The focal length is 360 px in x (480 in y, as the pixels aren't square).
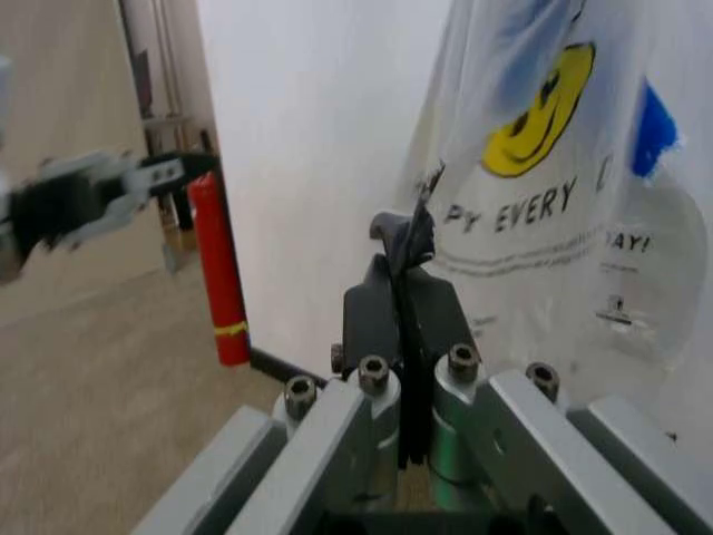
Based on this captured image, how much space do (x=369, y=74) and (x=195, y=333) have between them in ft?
3.312

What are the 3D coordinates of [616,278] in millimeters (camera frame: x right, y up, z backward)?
(319, -8, -430)

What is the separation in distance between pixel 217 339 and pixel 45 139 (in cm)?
137.7

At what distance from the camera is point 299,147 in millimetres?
729

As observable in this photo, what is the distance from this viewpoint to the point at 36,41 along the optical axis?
5.335 feet

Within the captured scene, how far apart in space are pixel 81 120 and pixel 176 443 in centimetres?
159.2

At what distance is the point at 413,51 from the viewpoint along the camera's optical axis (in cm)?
53.5

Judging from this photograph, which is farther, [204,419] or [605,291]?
[204,419]

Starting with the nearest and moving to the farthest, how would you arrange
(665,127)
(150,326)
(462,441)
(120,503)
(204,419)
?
1. (462,441)
2. (665,127)
3. (120,503)
4. (204,419)
5. (150,326)

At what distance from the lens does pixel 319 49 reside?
645 mm

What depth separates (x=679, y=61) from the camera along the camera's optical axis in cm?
36.1

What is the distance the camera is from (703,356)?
0.394m

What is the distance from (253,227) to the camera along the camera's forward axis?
35.00 inches

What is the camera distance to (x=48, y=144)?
1.696 m

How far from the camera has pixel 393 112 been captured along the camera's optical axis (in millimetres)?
577

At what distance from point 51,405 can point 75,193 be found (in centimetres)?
110.8

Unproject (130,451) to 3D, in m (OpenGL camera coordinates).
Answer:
(-0.501, -0.309, -0.805)

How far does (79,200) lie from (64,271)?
79.21 inches

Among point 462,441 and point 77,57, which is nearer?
point 462,441

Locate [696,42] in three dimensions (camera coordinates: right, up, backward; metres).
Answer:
(0.338, 0.167, -0.351)

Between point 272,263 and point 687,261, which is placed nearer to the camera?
point 687,261

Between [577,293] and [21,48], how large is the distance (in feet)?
7.356

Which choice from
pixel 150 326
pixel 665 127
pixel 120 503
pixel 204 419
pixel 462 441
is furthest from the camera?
pixel 150 326
